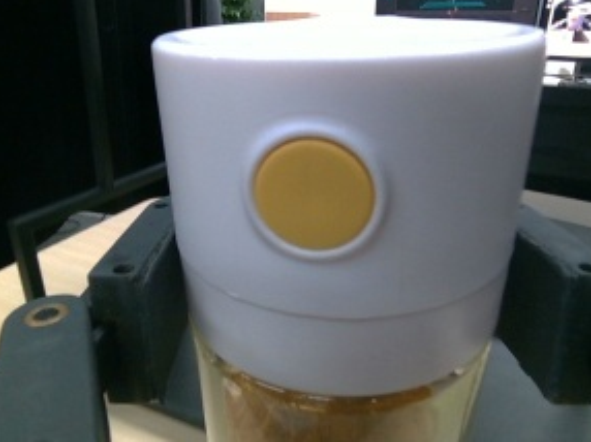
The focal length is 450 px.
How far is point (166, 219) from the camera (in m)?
0.091
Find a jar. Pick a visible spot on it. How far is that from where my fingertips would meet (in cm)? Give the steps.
Where the fingertips would meet: pixel (329, 220), depth ≈ 11.2 cm
Jar: pixel (341, 203), depth ≈ 5.8 cm
Ahead = object depth − fingertip depth = 5.8 − 11.2 = -5.4 cm
Right of the fingertips ≈ -0.3 cm
Down from the fingertips ≈ -0.5 cm
Total distance = √(ahead² + right² + down²) = √((-5.4)² + (-0.3)² + (-0.5)²) = 5.4 cm
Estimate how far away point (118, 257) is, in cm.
7.7
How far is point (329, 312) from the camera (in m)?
0.064
